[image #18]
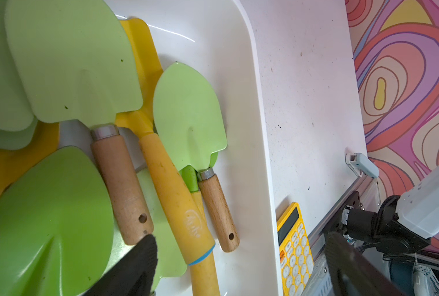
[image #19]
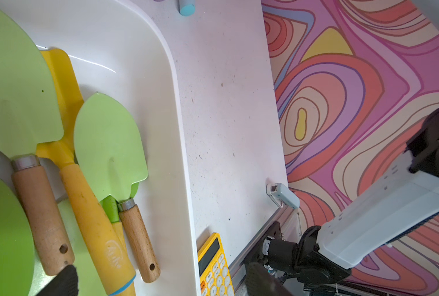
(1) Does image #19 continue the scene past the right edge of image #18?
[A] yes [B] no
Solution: A
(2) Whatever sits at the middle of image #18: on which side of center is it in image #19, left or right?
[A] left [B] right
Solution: A
